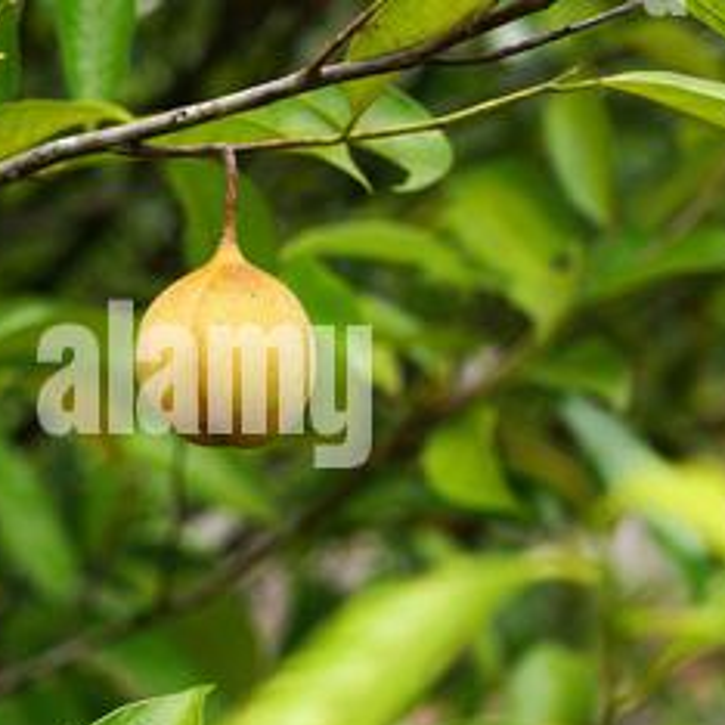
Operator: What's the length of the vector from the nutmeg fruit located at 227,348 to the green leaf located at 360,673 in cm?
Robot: 25.2
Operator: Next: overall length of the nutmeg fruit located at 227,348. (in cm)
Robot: 8.2
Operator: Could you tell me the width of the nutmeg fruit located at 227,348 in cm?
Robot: 5.0
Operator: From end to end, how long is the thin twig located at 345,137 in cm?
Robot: 13.7
